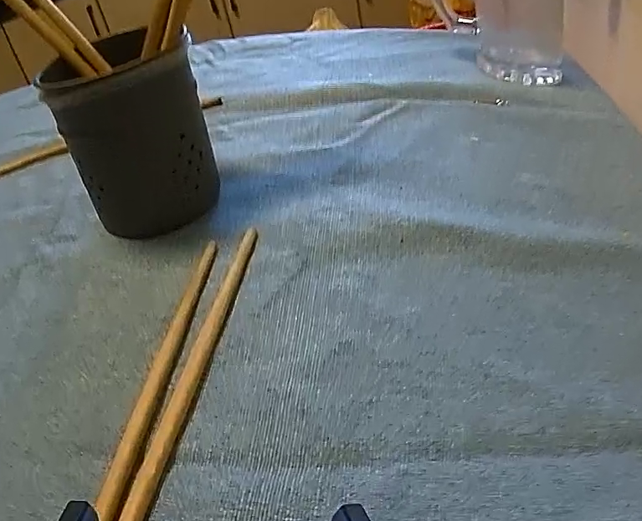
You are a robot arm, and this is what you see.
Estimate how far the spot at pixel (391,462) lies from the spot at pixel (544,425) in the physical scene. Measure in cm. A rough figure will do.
6 cm

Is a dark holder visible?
Yes

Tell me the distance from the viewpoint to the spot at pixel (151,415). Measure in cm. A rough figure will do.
18 cm

